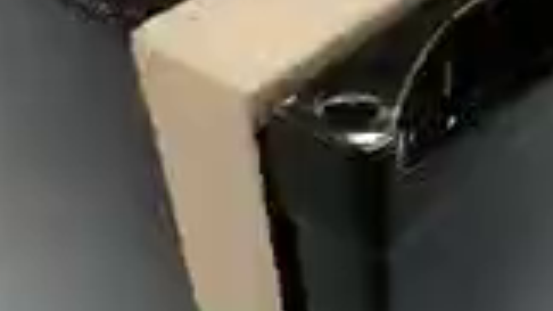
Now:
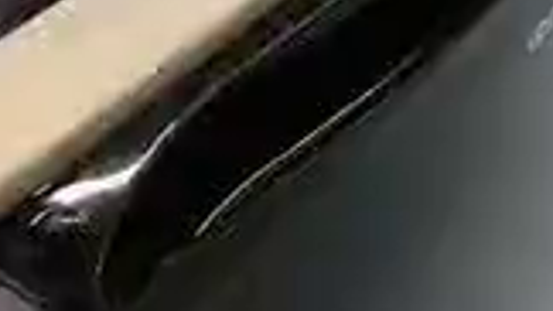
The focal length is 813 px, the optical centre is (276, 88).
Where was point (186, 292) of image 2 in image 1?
[435, 179]
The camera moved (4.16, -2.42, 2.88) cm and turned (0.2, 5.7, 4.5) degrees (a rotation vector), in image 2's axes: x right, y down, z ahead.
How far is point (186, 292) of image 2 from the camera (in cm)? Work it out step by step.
In image 1: (435, 179)
Lens distortion: small
Corrected for the turn = (435, 179) rotated by (-0.2, -5.7, -4.5) degrees = (359, 171)
Shift in x = 359 - 186 = 173 px
Pixels from centre = 359 - 276 = 83 px
Depth = (focal length * move right - pixels from centre * move ahead) / shift = (813 * 4.16 - 83 * 2.88) / 173 = (3382.08 - 239.04) / 173 = 3143.04 / 173 = 18.2 cm
